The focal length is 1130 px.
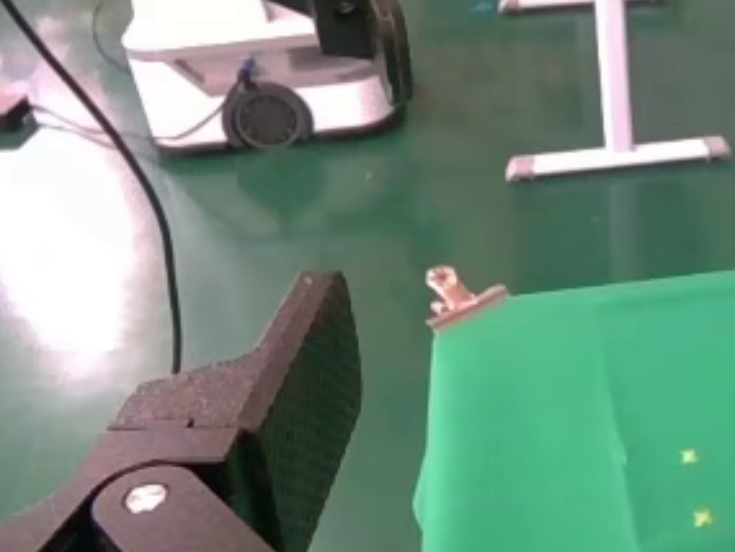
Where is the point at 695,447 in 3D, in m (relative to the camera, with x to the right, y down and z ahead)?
(0.172, 0.091, 0.576)

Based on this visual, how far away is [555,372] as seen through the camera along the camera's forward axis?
645 mm

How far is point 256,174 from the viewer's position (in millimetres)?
1201

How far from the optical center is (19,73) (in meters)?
1.471

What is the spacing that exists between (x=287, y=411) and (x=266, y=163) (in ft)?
3.626

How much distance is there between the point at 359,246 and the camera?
1062 millimetres

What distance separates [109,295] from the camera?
1035 millimetres

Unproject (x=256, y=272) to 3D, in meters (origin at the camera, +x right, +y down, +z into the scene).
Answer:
(-0.091, -0.004, 1.047)

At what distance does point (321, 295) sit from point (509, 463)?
0.468m

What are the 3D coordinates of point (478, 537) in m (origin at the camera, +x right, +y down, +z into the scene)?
(0.056, 0.128, 0.557)

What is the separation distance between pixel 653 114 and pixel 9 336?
0.662 m

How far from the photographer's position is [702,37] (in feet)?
4.405

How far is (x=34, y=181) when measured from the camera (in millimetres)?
1228

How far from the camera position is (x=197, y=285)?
104.4 centimetres

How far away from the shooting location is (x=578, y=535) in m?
0.545

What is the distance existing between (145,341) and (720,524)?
56.4 cm

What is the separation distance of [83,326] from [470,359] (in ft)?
1.439
